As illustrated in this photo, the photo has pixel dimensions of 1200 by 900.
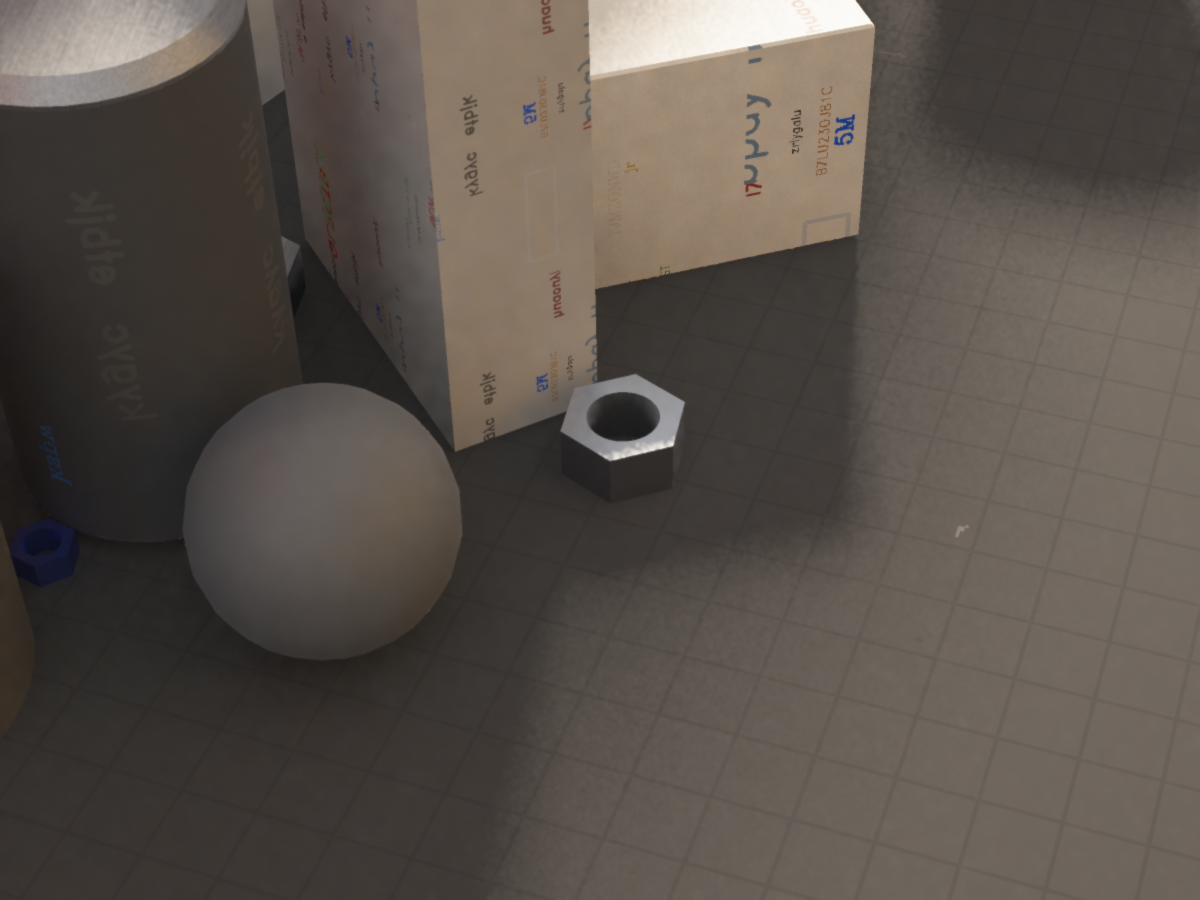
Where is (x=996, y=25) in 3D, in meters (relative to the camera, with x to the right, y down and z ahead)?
(0.115, -0.124, 0.629)

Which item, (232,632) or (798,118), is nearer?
(232,632)

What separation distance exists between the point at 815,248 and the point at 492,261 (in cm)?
11.6

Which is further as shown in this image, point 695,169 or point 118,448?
point 695,169

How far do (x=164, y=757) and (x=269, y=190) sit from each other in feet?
0.387

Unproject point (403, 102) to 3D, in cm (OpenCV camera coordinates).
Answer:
(-4.1, -7.2, 44.6)

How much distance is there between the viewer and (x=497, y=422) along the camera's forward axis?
500 millimetres

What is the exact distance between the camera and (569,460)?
0.488m

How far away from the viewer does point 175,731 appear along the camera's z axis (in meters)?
0.440

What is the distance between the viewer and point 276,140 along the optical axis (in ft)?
1.944

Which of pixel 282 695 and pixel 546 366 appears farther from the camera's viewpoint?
pixel 546 366

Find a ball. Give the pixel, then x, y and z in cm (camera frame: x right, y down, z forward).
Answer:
[322,521], at (-5.3, 1.4, 41.5)

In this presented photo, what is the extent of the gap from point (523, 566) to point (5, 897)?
0.129m

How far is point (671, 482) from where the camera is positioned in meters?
0.488

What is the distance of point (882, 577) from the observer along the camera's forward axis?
0.469 meters

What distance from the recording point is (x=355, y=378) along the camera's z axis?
51.9cm

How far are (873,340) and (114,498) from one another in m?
0.186

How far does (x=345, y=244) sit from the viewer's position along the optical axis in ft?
1.722
